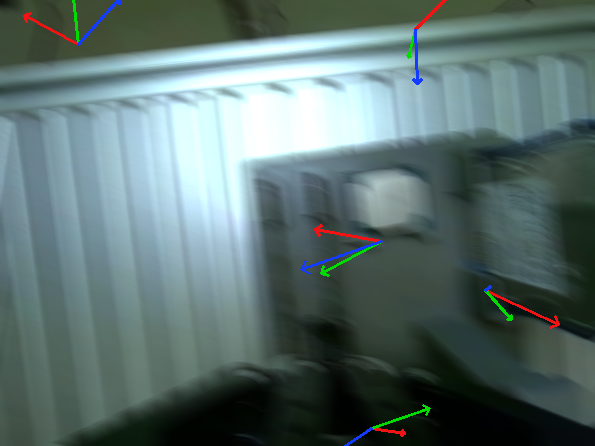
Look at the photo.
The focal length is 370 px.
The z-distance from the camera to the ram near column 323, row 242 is 271 millimeters.
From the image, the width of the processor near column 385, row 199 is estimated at 51 millimeters.
